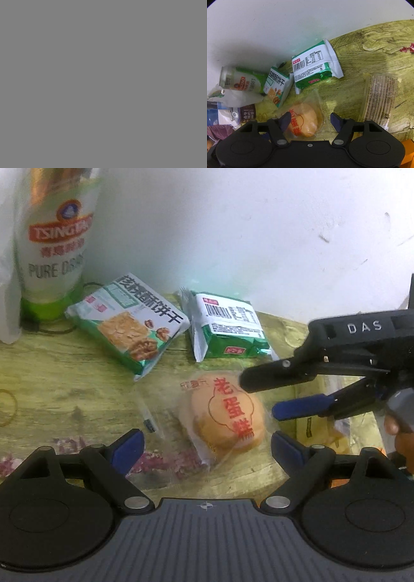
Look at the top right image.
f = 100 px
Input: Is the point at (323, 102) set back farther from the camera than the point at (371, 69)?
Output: yep
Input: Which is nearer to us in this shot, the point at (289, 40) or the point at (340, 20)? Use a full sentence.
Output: Looking at the point at (289, 40) and the point at (340, 20), the camera sits closer to the point at (340, 20).
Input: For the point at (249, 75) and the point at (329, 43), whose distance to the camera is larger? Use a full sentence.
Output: Given the point at (249, 75) and the point at (329, 43), the farther one from the lens is the point at (249, 75).
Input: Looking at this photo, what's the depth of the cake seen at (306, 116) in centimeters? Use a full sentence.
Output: Judging by eye, the cake seen at (306, 116) is 16.2 centimetres from the camera.
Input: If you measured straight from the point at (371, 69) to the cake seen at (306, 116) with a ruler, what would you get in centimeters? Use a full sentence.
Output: The distance of the point at (371, 69) from the cake seen at (306, 116) is about 14.1 centimetres.
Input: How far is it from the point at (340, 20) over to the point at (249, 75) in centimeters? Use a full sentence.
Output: distance from the point at (340, 20) to the point at (249, 75) is roughly 25.2 centimetres
